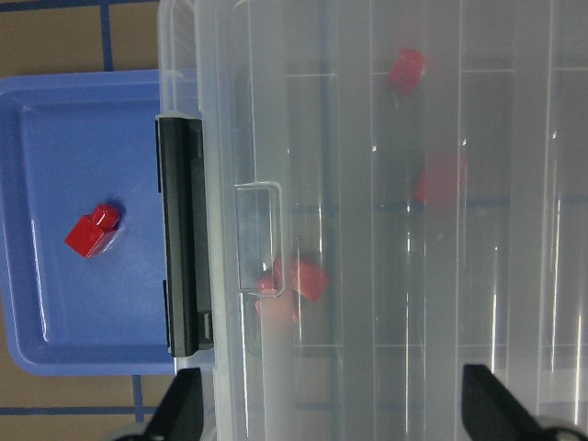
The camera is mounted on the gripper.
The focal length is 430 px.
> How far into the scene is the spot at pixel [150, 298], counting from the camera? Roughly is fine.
0.50 m
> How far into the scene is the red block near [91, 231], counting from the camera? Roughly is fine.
0.46 m
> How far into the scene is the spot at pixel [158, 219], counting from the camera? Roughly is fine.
0.48 m
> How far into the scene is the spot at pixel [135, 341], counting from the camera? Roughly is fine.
0.50 m
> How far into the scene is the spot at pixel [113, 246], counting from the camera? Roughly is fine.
0.49 m
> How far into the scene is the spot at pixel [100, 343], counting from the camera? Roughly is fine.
0.51 m
